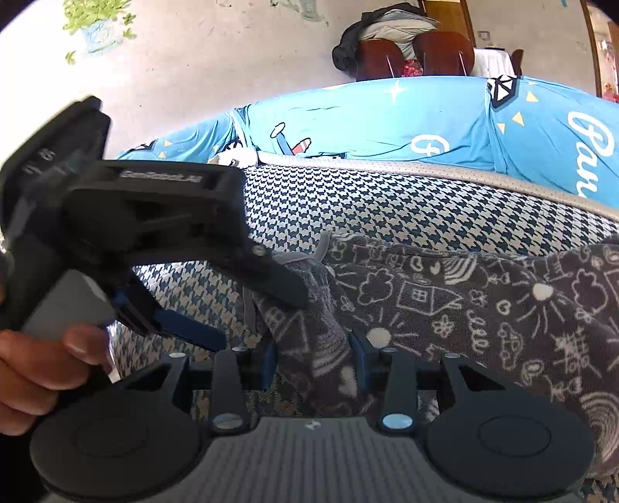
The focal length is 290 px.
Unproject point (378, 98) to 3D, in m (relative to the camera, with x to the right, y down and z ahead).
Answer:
(0.129, -0.328, 0.475)

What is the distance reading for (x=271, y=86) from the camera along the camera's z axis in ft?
4.227

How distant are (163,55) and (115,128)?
0.382 meters

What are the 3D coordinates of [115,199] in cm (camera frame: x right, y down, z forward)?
(-7.0, -2.5, 8.3)

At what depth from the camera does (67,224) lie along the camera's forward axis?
0.092 metres

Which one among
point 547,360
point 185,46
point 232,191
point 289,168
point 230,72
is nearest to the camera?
point 232,191

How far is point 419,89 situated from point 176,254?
0.502m

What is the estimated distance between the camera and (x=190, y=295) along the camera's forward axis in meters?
0.315

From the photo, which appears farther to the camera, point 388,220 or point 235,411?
point 388,220

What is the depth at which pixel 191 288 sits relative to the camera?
12.81 inches

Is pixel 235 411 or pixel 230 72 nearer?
pixel 235 411

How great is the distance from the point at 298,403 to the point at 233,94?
140.8 centimetres

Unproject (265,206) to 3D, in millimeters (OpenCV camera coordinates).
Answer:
(-79, -107, 482)

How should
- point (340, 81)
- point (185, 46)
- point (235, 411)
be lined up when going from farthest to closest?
point (340, 81) → point (185, 46) → point (235, 411)

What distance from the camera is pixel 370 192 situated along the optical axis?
42.2 cm

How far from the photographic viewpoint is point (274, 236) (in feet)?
1.269

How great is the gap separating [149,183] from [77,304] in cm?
7.4

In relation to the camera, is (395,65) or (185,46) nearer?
(185,46)

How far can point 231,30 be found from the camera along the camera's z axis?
3.302 feet

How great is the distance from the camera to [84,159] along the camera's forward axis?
11.5cm

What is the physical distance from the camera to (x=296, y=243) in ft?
1.184

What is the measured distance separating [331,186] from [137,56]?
3.629 ft

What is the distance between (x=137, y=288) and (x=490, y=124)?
1.615 ft
